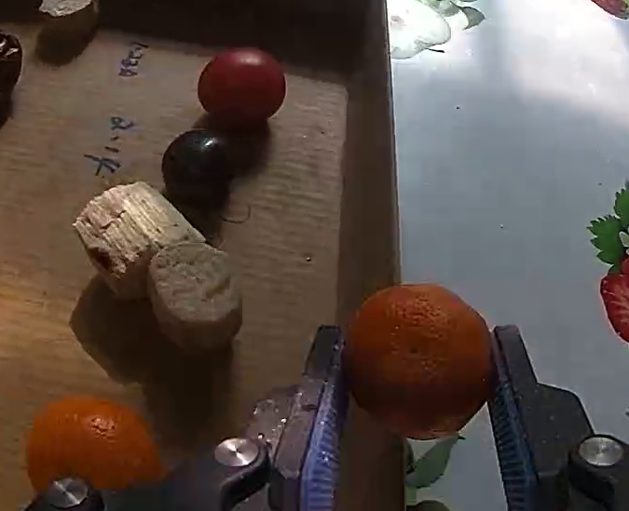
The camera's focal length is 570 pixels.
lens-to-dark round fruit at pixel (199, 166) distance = 7 inches
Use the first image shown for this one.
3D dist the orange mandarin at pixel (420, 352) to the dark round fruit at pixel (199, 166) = 4 inches
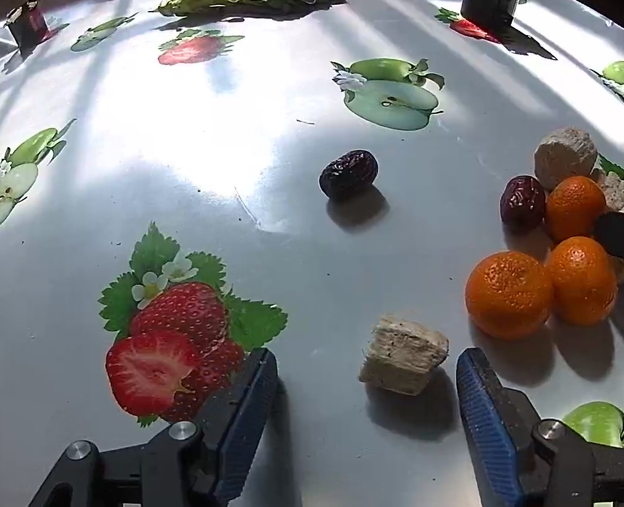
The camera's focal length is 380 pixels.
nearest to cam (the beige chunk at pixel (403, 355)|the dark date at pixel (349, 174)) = the beige chunk
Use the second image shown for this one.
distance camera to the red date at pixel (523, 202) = 6 inches
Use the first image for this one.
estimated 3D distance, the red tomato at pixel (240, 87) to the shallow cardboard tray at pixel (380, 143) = 2 inches
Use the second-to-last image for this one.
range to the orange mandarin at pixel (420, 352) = 4 inches
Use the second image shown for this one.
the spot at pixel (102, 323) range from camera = 5 inches
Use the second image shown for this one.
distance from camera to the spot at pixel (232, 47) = 10 inches
